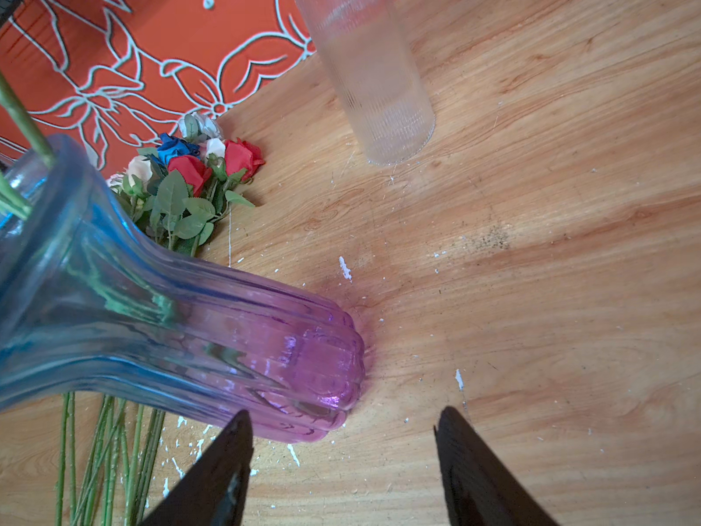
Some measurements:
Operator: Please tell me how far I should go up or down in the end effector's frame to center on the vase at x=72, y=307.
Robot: 0.036 m up
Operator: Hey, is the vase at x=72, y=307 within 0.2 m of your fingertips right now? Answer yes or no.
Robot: Yes
